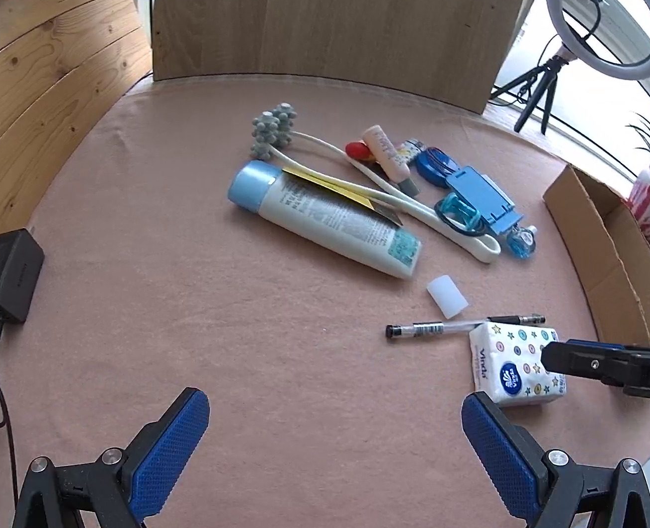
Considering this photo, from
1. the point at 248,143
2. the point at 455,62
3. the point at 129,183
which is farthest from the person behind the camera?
the point at 455,62

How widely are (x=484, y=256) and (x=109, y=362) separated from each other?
0.29m

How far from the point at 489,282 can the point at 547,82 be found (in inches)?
18.84

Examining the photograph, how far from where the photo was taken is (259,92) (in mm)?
350

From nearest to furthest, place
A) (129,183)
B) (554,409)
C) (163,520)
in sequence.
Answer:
(163,520)
(554,409)
(129,183)

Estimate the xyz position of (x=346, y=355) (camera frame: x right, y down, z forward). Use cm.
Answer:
(1.3, 5.4, 17.7)

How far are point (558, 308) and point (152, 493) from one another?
0.32m

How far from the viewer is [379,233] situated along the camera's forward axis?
205 mm

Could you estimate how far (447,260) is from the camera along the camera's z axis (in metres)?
0.23

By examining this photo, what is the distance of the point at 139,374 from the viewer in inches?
5.85

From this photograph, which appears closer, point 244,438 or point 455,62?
point 244,438

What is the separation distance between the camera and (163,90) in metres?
0.34

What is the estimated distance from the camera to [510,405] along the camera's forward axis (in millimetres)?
157

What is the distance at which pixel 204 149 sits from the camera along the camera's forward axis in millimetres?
266

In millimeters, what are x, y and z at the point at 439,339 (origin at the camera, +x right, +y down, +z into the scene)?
(77, 50, 192)

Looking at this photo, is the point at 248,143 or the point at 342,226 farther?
the point at 248,143

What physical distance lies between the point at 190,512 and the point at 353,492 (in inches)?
3.60

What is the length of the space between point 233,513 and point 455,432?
5.52 inches

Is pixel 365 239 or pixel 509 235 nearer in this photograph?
pixel 365 239

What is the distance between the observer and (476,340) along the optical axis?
0.18m

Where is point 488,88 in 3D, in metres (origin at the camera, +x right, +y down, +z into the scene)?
(0.272, -0.313, 0.409)

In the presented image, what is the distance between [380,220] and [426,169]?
11.2 cm

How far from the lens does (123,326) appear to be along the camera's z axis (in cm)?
16.3
